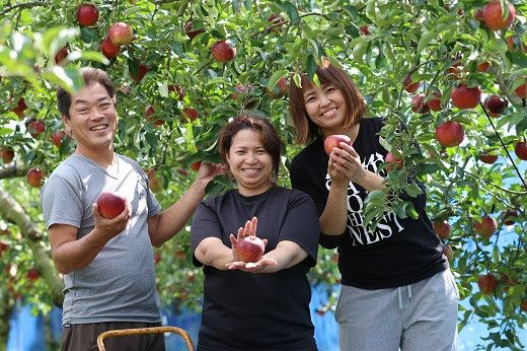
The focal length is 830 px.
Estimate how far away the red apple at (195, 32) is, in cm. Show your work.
Edge pixels: (188, 20), (202, 32)
Real size ~ 7.6 cm
Apparent size = sqrt((202 - 188)**2 + (32 - 20)**2) = 18 px
Depth = focal length * real size / apparent size = 830 * 7.6 / 18 = 350.4 cm
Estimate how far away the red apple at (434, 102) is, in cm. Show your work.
Edge pixels: (435, 91), (435, 111)
Real size ~ 7.4 cm
Apparent size = 111 - 91 = 20 px
Depth = focal length * real size / apparent size = 830 * 7.4 / 20 = 307.1 cm
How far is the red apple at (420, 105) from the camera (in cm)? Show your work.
Edge pixels: (420, 94), (420, 113)
Real size ~ 7.5 cm
Apparent size = 113 - 94 = 19 px
Depth = focal length * real size / apparent size = 830 * 7.5 / 19 = 327.6 cm
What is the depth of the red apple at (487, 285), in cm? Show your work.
Edge pixels: (487, 273), (487, 294)
Real size ~ 9.6 cm
Apparent size = 294 - 273 = 21 px
Depth = focal length * real size / apparent size = 830 * 9.6 / 21 = 379.4 cm
